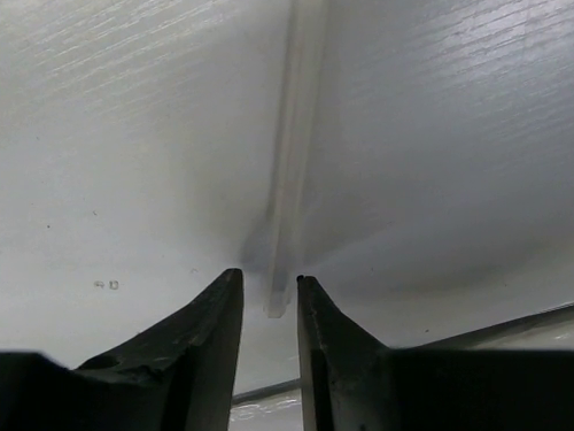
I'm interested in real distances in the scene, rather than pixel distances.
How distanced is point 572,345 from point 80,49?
0.206m

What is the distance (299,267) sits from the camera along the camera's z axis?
0.517 feet

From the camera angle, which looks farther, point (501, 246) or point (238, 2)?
point (501, 246)

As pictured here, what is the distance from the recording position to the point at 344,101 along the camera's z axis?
12.3 centimetres

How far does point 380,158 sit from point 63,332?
0.137 meters

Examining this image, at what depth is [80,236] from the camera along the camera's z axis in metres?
0.147

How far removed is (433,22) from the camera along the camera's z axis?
11.1cm

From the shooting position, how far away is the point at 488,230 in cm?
15.1

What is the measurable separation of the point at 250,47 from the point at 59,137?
0.195ft

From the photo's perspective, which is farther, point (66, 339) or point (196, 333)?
point (66, 339)

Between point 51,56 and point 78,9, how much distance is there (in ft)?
0.048

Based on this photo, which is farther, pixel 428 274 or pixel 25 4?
pixel 428 274

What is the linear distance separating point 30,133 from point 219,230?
0.061m

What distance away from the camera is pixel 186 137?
0.127m

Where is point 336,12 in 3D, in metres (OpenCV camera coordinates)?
(0.012, -0.049, 0.109)

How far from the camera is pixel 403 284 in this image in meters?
0.165

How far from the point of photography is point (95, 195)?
13.7cm

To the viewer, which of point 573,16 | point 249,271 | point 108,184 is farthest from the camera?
point 249,271

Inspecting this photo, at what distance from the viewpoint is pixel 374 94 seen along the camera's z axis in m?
0.122

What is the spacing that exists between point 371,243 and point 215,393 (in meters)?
0.074

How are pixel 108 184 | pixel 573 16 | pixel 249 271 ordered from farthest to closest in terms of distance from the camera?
pixel 249 271 > pixel 108 184 > pixel 573 16

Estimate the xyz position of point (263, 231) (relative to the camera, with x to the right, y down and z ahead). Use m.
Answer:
(-0.008, 0.005, 0.148)

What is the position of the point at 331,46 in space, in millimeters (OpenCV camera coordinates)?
(11, -42, 114)
